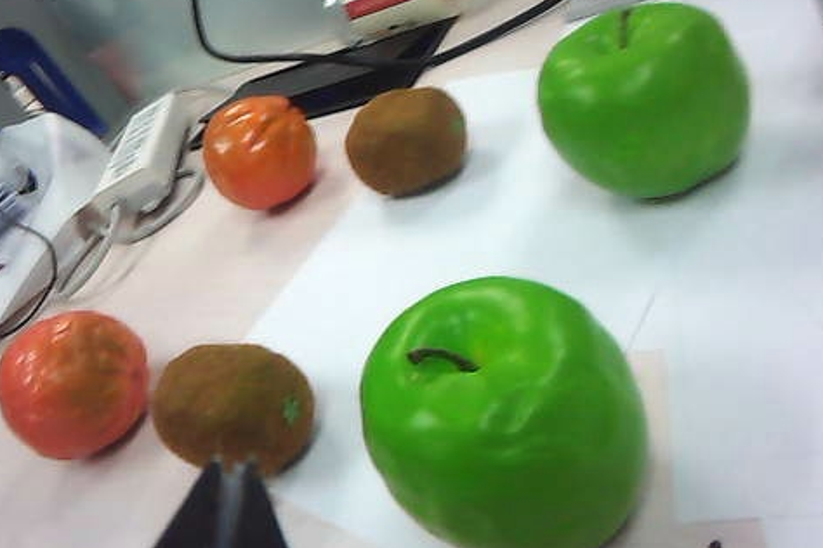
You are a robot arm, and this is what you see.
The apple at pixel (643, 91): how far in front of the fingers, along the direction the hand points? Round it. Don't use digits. Twenty-two centimetres
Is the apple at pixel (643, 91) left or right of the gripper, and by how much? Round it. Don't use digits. Right by fourteen centimetres
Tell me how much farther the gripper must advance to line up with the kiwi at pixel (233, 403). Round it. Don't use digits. Fifteen centimetres
